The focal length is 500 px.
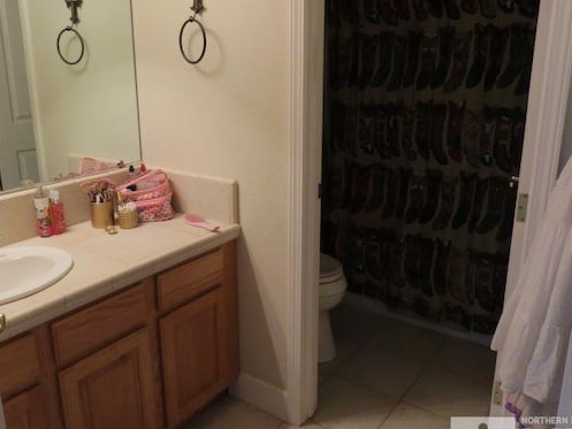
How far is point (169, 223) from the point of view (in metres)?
2.00

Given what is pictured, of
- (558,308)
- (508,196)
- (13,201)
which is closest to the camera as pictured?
(558,308)

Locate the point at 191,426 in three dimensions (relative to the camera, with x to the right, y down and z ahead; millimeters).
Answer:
(-388, 866, 2065)

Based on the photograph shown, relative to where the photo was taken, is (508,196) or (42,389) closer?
(42,389)

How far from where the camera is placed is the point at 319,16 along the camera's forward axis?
167 cm

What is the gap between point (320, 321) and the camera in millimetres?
2471

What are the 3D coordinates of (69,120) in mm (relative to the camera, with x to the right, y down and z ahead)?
(-896, -391, 2008)

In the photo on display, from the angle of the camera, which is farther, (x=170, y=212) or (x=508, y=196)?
(x=508, y=196)

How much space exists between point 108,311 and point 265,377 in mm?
850

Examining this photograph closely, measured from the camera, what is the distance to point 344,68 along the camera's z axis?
106 inches

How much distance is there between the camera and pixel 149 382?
1.74m

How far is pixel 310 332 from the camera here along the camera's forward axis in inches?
79.5

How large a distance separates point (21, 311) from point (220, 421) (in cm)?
110

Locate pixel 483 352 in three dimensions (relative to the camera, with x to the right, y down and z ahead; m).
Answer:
(1.00, 0.70, 2.61)

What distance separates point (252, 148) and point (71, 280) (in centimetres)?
78

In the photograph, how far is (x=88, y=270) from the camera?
5.07ft

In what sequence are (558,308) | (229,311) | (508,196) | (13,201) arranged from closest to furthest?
(558,308)
(13,201)
(229,311)
(508,196)

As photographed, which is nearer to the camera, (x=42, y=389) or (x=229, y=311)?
(x=42, y=389)

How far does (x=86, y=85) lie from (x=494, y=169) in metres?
1.91

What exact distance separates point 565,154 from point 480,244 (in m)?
1.25

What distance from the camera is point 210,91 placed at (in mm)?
1891

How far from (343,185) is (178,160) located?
1117mm

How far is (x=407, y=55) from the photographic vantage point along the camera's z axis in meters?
2.51
